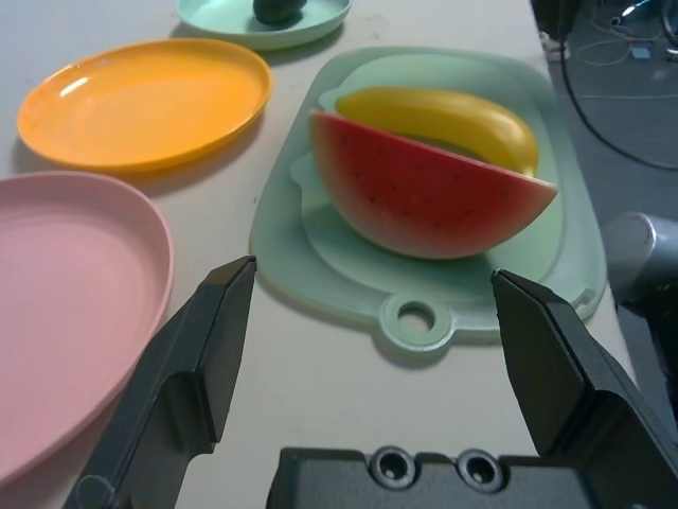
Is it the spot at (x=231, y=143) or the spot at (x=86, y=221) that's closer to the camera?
spot at (x=86, y=221)
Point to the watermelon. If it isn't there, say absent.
(x=424, y=191)
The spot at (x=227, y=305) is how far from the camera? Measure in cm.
10.0
